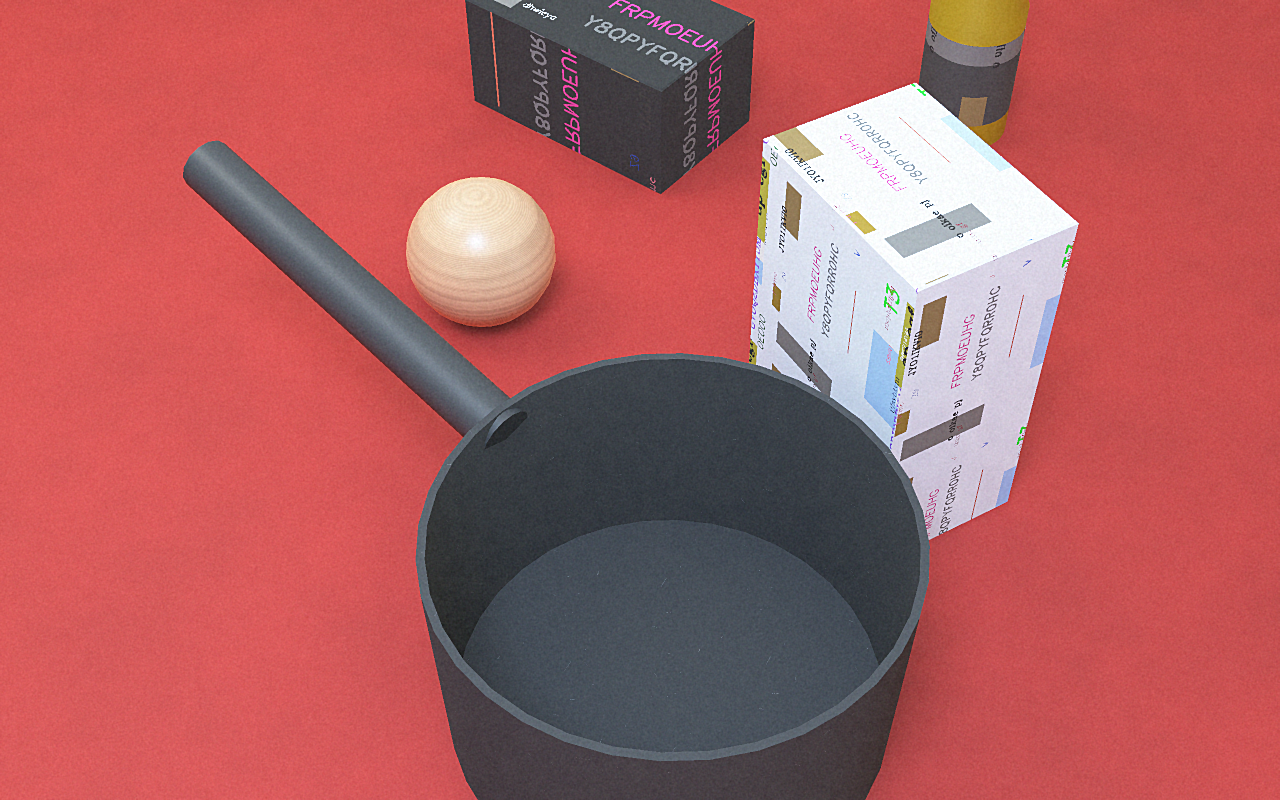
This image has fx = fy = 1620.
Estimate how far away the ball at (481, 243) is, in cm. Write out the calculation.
True span: about 6.5 cm
Endpoints: (481, 177), (481, 326)
Apparent span = 326 - 177 = 149 px
Depth = focal length * true span / apparent span = 1620 * 6.5 / 149 = 70.7 cm
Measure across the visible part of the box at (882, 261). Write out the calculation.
True span: about 14.6 cm
Endpoints: (763, 144), (1030, 407)
Apparent span = sqrt((1030 - 763)^2 + (407 - 144)^2) = 375 px
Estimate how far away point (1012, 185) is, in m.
0.570
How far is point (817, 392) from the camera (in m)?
0.581
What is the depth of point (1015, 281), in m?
0.561
